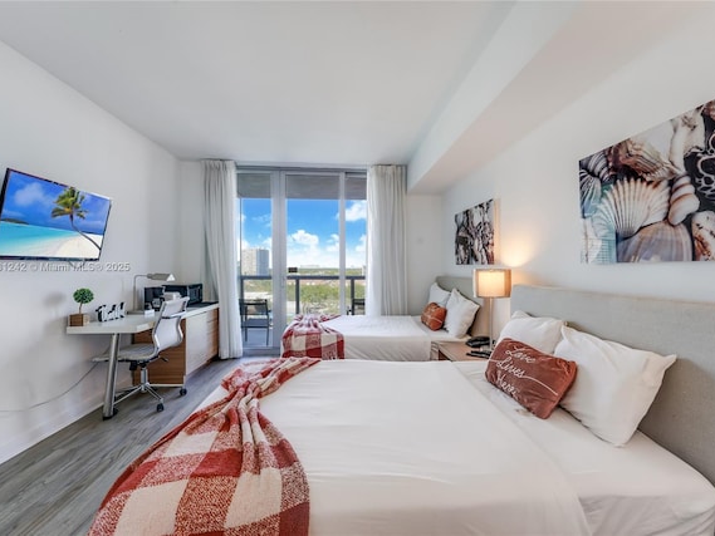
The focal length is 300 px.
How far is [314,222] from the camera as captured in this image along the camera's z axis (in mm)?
4652

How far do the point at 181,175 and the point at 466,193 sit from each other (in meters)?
3.92

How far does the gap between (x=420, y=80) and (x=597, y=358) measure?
2240 mm

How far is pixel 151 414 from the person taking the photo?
274cm

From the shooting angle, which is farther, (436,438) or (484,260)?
(484,260)

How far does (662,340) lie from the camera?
1201 millimetres

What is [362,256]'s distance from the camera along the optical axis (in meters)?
4.71

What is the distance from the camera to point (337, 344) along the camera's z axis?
2973mm

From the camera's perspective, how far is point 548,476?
968mm

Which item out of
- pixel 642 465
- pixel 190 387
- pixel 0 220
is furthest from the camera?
pixel 190 387

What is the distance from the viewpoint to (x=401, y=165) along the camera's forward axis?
14.6 feet

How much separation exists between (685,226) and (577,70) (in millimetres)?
955

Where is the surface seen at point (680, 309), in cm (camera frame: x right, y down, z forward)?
(130, 17, 115)

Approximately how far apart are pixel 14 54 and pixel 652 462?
14.0 feet

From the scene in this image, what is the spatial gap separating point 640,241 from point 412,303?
326cm

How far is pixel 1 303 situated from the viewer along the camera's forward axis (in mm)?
2148

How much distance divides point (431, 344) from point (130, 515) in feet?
8.08

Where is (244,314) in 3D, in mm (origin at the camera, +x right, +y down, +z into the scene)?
(-1685, 699, 4612)

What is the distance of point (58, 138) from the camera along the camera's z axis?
2.57 m

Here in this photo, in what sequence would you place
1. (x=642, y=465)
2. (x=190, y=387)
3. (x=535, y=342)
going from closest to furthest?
(x=642, y=465) < (x=535, y=342) < (x=190, y=387)

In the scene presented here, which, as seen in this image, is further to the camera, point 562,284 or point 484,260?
point 484,260

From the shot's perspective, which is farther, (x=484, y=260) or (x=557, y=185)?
(x=484, y=260)

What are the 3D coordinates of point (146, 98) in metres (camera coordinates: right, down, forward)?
(-1.87, -1.51, 2.77)
